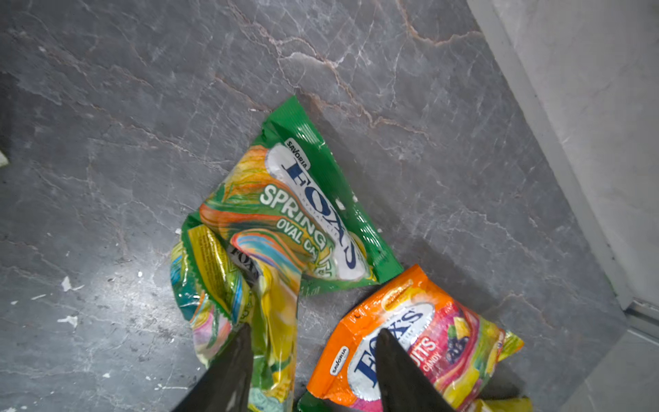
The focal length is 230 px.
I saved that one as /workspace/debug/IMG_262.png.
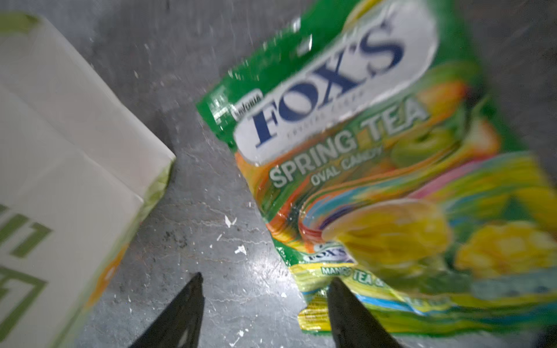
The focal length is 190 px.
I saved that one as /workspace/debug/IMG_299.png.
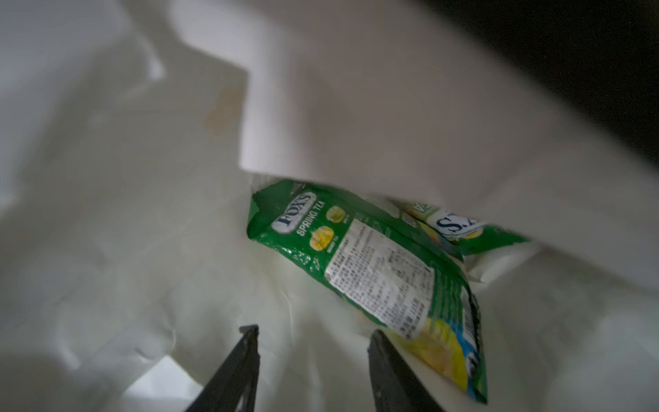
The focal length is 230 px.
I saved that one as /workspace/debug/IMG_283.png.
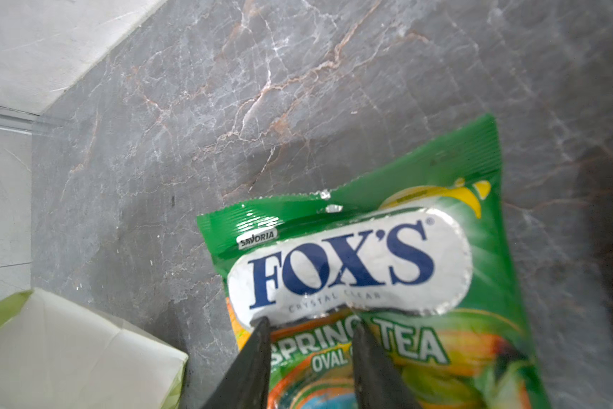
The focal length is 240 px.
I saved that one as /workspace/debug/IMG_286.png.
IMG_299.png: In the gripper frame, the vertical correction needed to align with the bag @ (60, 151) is 0.048 m up.
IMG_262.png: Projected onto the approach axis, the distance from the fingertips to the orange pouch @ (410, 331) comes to 0.068 m.
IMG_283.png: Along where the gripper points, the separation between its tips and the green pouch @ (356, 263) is 0.043 m.
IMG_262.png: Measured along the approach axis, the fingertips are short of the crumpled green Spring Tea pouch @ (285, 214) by 0.056 m.
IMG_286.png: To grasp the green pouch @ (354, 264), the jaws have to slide right.
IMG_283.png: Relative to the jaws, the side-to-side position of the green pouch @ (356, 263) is 0.025 m right.
